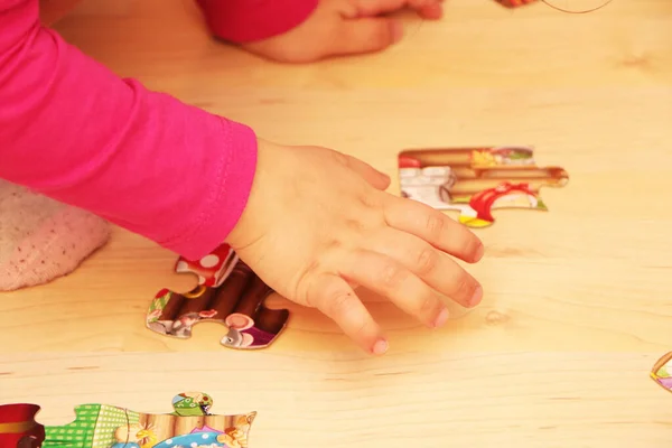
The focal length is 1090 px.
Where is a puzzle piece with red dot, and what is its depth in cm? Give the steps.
Position in the image: (220, 302)
Edges: (156, 296), (288, 311)
Apparent span = sqrt((288 - 156)**2 + (311 - 296)**2) = 133 px
True span ~ 5.5 cm
Depth = focal length * true span / apparent span = 1090 * 5.5 / 133 = 45.1 cm
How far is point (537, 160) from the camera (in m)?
0.50
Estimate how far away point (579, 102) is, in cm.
52.4
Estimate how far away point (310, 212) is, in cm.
44.5
